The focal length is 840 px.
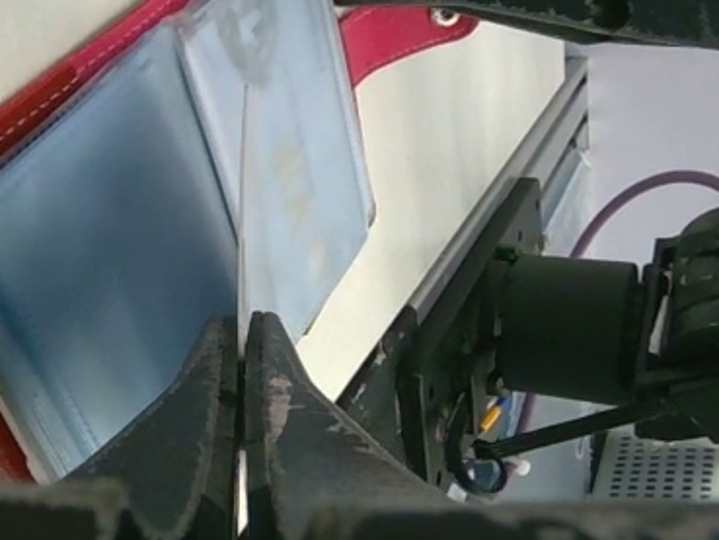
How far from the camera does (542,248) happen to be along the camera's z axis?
0.48 metres

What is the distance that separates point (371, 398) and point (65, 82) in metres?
0.18

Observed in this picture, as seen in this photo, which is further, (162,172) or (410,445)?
(410,445)

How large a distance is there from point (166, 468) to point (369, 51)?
19.6 cm

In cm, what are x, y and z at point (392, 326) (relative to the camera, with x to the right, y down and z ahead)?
(1.1, 2.0, 30.7)

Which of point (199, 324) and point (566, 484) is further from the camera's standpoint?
point (566, 484)

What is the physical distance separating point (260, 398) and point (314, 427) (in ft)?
0.03

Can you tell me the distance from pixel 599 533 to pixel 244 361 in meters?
0.09

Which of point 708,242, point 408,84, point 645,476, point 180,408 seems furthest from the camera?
point 645,476

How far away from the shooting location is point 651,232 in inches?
26.86

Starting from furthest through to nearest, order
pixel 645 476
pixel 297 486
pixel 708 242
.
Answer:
pixel 645 476 > pixel 708 242 > pixel 297 486

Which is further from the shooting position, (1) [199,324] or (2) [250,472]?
(1) [199,324]

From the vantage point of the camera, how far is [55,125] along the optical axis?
5.30 inches

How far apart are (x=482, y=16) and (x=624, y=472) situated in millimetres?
638

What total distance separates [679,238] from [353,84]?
0.658 feet

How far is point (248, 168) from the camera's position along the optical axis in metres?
0.19

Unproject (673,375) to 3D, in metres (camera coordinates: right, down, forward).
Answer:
(0.115, 0.039, 0.332)

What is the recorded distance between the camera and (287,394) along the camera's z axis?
0.342 feet

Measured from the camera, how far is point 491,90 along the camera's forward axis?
40.4cm

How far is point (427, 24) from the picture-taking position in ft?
0.91

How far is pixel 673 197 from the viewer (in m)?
0.66

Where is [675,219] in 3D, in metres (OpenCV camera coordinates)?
(0.236, -0.040, 0.670)

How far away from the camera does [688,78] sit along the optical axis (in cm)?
61.8
